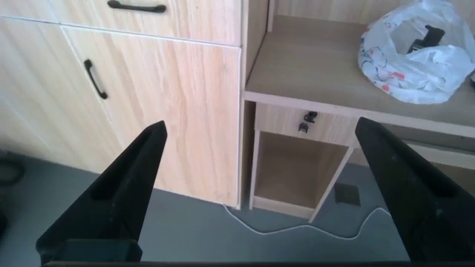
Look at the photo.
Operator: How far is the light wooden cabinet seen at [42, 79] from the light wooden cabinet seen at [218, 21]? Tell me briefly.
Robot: ~23.6 in
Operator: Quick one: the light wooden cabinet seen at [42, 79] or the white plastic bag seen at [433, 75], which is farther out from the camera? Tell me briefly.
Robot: The light wooden cabinet lies farther out.
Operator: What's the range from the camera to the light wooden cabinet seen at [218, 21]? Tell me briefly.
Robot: It's 18.7 in away.
